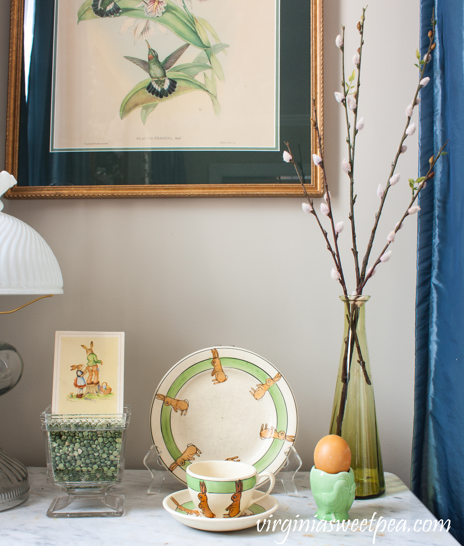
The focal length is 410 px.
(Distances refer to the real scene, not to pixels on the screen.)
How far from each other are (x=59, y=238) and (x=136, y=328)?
292 millimetres

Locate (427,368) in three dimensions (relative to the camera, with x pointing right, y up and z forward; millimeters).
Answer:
(407, -199, 860)

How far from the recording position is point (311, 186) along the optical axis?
97cm

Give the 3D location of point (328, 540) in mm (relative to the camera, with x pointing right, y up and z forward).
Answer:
(144, -401, 618)

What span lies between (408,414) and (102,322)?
0.75m

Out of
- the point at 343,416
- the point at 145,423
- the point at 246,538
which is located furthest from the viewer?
the point at 145,423

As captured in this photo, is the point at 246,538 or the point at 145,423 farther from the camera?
the point at 145,423

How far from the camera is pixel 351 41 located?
990 millimetres

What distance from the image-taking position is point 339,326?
0.97m

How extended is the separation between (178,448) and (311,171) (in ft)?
2.21

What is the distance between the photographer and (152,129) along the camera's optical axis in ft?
3.26

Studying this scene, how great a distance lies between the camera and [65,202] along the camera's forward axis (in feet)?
3.32

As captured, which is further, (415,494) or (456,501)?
(415,494)

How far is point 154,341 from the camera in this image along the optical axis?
0.98 meters

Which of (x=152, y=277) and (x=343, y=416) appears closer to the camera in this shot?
(x=343, y=416)

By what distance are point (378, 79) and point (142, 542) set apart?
3.45 ft

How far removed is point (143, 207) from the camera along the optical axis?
1.01 metres

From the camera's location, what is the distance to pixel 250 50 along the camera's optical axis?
986mm

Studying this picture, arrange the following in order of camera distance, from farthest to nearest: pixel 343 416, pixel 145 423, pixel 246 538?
1. pixel 145 423
2. pixel 343 416
3. pixel 246 538

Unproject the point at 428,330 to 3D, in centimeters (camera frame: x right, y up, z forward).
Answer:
(41, -12, 86)

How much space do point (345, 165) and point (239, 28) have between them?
18.9 inches

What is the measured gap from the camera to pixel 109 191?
0.99 metres

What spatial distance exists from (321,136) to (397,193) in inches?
8.8
